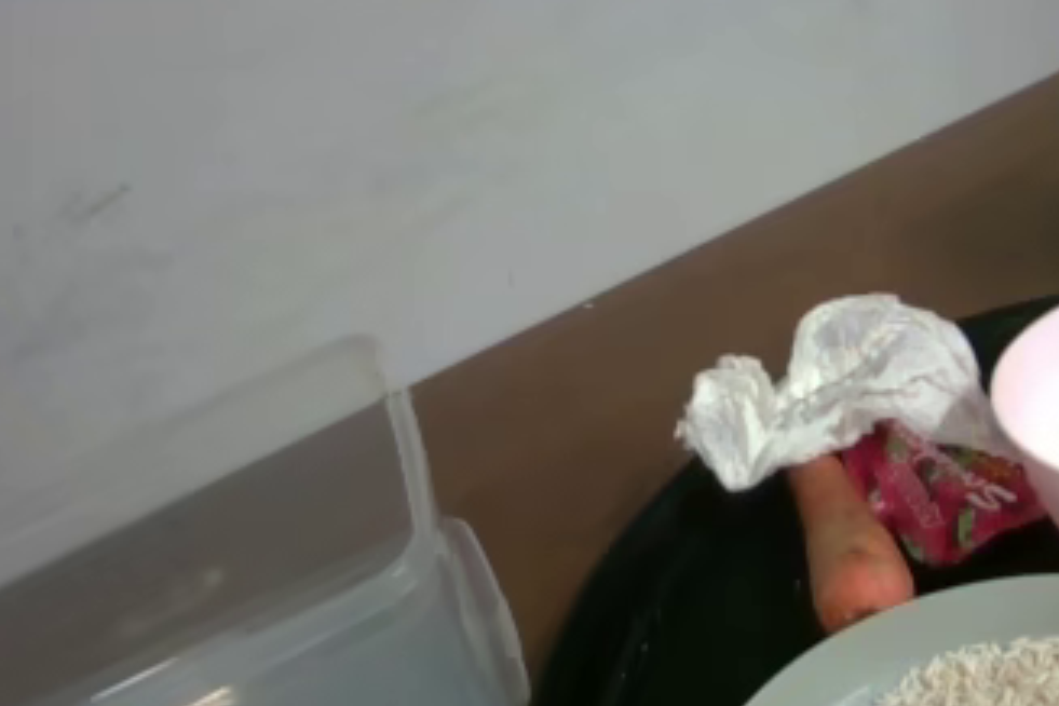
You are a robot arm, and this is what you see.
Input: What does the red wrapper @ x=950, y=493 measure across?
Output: Around 4.7 cm
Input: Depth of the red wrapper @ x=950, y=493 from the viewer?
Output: Around 36.2 cm
